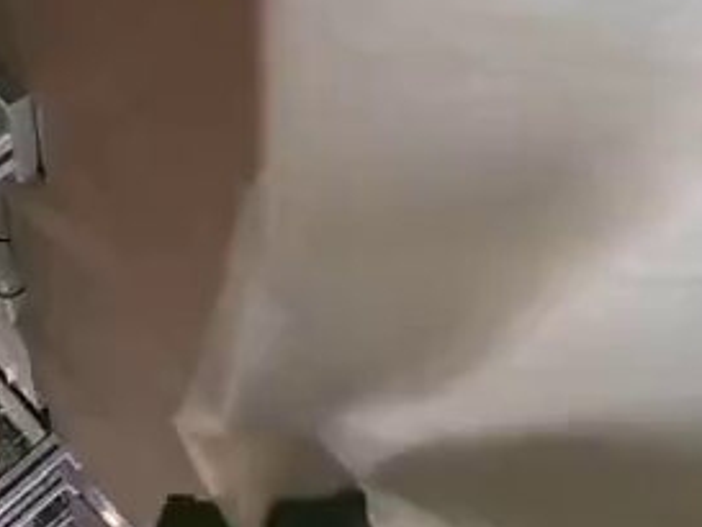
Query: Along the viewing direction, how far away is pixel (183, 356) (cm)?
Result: 46.7 centimeters
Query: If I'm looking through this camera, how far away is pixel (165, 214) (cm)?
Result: 34.7 centimeters
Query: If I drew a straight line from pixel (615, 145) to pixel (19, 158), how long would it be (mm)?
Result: 336 millimeters
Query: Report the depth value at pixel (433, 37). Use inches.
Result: 6.0 inches
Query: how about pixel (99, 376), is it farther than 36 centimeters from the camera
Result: Yes
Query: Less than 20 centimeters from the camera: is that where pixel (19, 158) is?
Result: No
